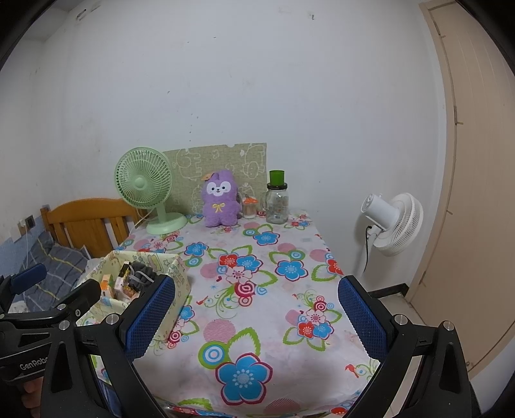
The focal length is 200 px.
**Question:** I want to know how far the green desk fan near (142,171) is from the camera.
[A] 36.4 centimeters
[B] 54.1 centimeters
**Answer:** B

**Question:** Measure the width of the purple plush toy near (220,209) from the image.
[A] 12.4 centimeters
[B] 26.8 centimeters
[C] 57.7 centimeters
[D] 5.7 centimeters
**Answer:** A

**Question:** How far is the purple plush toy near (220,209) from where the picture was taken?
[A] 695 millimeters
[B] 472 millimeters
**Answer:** A

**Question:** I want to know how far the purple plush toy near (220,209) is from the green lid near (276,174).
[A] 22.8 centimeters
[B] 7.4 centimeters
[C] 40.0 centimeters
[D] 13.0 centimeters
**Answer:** A

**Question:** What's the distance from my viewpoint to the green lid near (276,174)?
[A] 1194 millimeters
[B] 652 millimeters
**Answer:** B

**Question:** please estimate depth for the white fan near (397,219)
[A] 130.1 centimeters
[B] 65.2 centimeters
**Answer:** B

